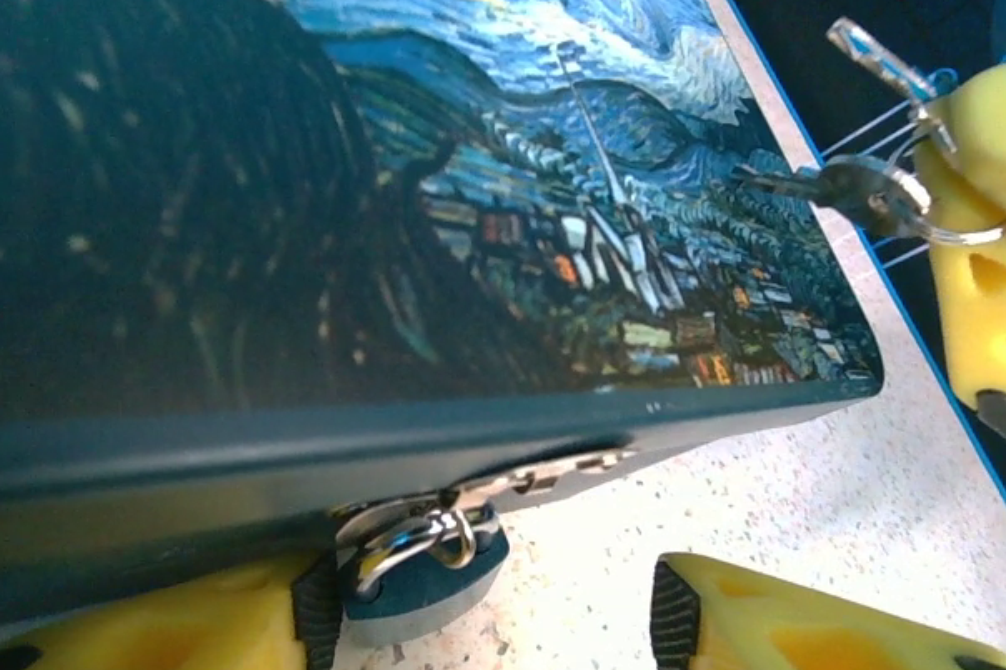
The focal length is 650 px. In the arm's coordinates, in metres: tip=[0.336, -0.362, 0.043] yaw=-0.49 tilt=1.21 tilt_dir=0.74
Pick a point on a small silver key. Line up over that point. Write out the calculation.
Small silver key: at (858, 197)
Spot straight below the gripper: (476, 590)
Error right in the image ≈ 0.014 m
Error up in the image ≈ 0.042 m
Image right, in the arm's axes = (cos(yaw), sin(yaw)) = (cos(-0.49), sin(-0.49)) = (0.882, -0.471)
Image up, in the arm's axes = (-sin(yaw), cos(yaw)) = (0.471, 0.882)
Move = error right × image right + error up × image up = 0.014 × (0.882, -0.471) + 0.042 × (0.471, 0.882) = (0.032, 0.030) m
Goal = tip + move = (0.336, -0.362) + (0.032, 0.030) = (0.368, -0.332) m
Distance to move = √(0.032² + 0.030²) = 0.044 m
Lined up before moving (within 0.02 m)? 0.044 ≥ 0.02, so no
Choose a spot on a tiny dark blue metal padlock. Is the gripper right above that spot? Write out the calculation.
Tiny dark blue metal padlock: at (427, 579)
Spot straight below the gripper: (476, 590)
Error right in the image ≈ -0.008 m
Error up in the image ≈ 0.000 m
Image right, in the arm's axes = (cos(yaw), sin(yaw)) = (cos(-0.49), sin(-0.49)) = (0.882, -0.471)
Image up, in the arm's axes = (-sin(yaw), cos(yaw)) = (0.471, 0.882)
Move = error right × image right + error up × image up = -0.008 × (0.882, -0.471) + 0.000 × (0.471, 0.882) = (-0.007, 0.004) m
Goal = tip + move = (0.336, -0.362) + (-0.007, 0.004) = (0.329, -0.358) m
Distance to move = √((-0.007)² + 0.004²) = 0.008 m
Lined up (within 0.02 m)? 0.008 < 0.02, so yes
